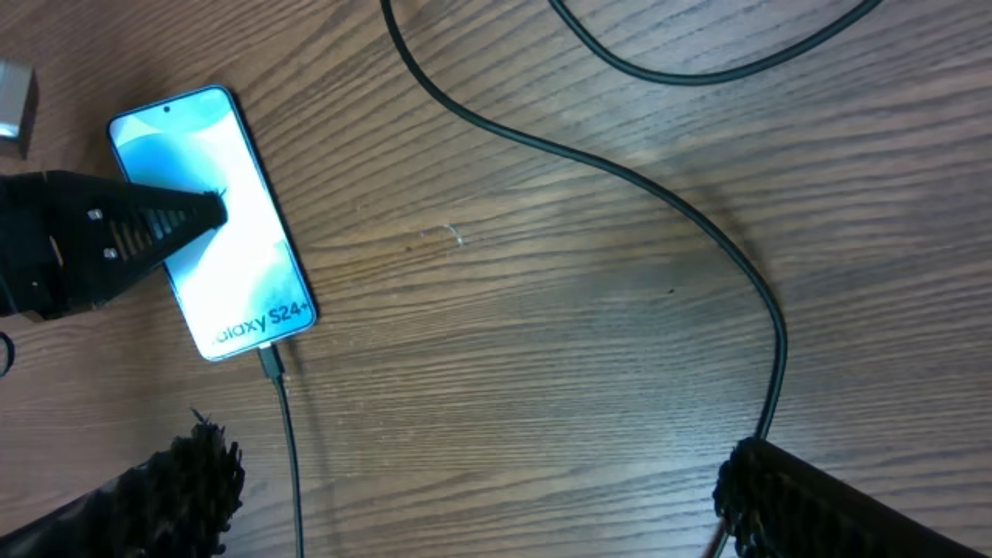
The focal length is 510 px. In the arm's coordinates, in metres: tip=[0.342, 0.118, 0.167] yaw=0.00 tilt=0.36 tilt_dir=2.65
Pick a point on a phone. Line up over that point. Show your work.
Phone: at (180, 141)
Spot straight below the gripper: (603, 262)
Error right in the image ≈ -0.263 m
Error up in the image ≈ 0.059 m
Image right, in the arm's axes = (cos(yaw), sin(yaw)) = (cos(0.00), sin(0.00)) = (1.000, 0.000)
Image up, in the arm's axes = (-sin(yaw), cos(yaw)) = (0.000, 1.000)
Move = error right × image right + error up × image up = -0.263 × (1.000, 0.000) + 0.059 × (0.000, 1.000) = (-0.263, 0.059) m
Goal = tip + move = (0.342, 0.118) + (-0.263, 0.059) = (0.079, 0.177) m
Distance to move = √((-0.263)² + 0.059²) = 0.270 m
Lined up before moving (within 0.02 m)? 0.270 ≥ 0.02, so no
